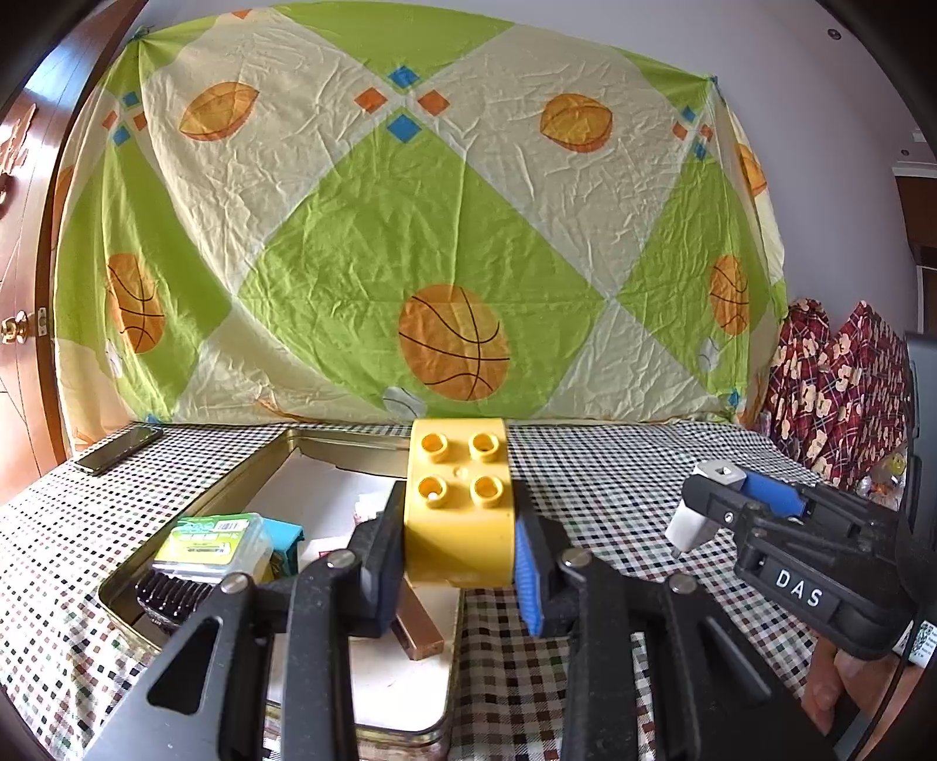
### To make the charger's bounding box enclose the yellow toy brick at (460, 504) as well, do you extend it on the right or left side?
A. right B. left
B. left

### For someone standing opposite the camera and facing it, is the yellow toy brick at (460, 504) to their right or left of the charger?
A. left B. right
B. right

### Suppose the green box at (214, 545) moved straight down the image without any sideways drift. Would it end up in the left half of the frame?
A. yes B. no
A. yes

